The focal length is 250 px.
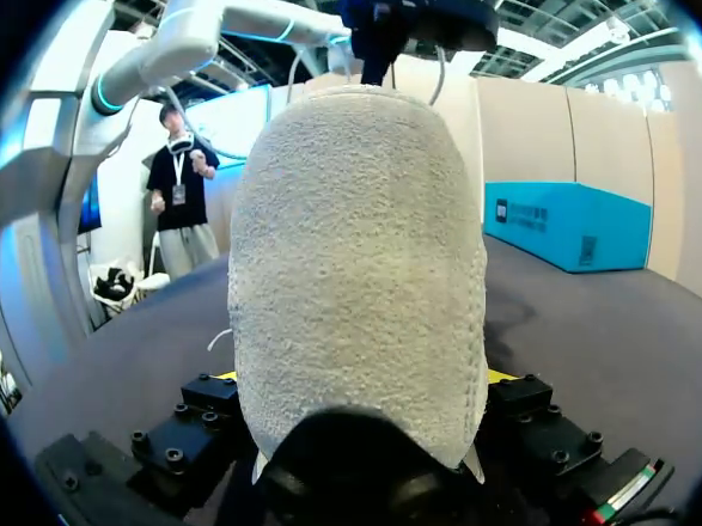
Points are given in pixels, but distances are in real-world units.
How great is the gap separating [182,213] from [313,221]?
156.4 cm

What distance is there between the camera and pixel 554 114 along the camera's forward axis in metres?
1.19

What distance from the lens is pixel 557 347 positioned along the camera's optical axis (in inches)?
5.38

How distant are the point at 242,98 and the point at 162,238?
1.25 metres

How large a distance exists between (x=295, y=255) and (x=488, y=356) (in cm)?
15.8

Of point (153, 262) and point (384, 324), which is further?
point (153, 262)

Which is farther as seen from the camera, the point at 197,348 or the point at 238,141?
the point at 238,141

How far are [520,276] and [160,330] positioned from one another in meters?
0.44

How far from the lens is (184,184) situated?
3.934 feet

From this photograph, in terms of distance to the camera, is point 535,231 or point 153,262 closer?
point 535,231

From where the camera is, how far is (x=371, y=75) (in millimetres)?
175

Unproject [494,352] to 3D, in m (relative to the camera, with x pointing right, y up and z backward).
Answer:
(0.102, -0.063, -0.151)

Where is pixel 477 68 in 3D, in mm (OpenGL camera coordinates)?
(1007, 1641, -1426)

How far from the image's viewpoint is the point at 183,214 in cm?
123.2

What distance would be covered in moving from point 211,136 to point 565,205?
7.396 feet

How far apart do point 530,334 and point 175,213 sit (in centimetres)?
161.4

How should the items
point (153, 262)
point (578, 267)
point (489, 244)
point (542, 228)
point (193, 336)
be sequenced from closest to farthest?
1. point (193, 336)
2. point (578, 267)
3. point (542, 228)
4. point (489, 244)
5. point (153, 262)

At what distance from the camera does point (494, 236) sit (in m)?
0.55

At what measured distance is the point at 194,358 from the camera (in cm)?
15.9

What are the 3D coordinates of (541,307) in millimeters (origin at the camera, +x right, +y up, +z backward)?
(192, -44, -199)

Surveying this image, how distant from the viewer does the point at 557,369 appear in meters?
0.12

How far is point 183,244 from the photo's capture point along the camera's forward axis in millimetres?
1275

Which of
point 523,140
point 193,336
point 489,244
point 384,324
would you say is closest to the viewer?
point 384,324
